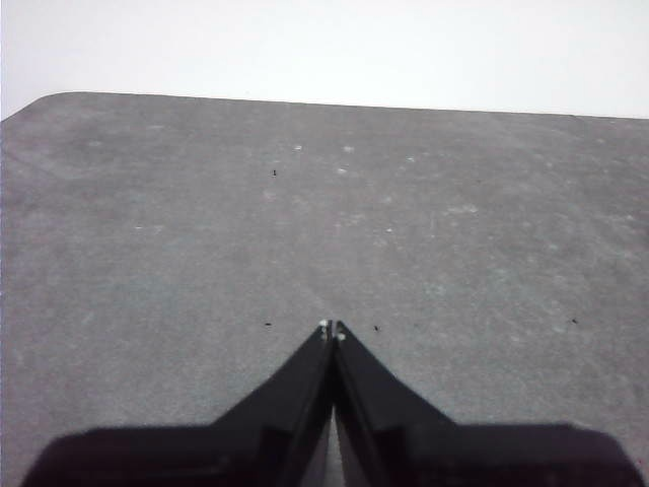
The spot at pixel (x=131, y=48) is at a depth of 68.6 cm.
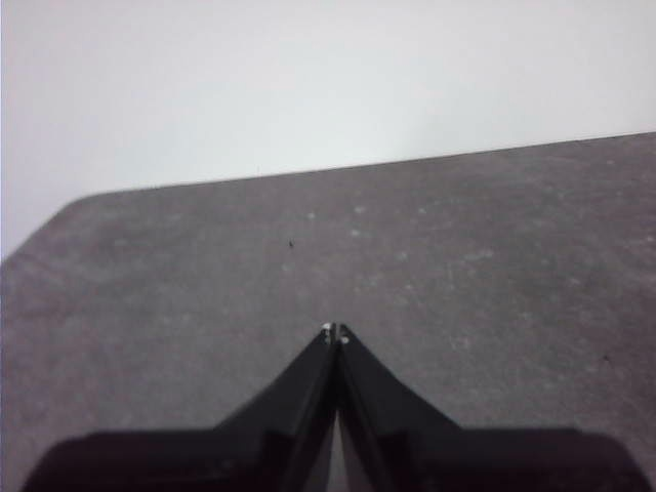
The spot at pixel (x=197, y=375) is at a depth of 35.5 cm.
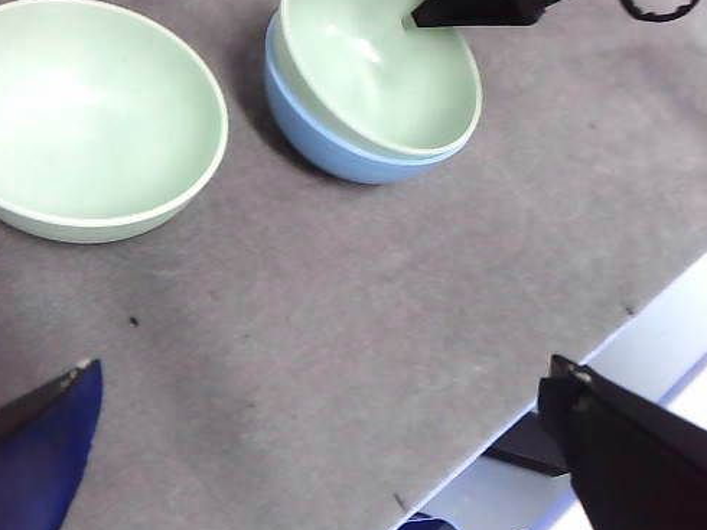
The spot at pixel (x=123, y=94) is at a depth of 36.6 cm.
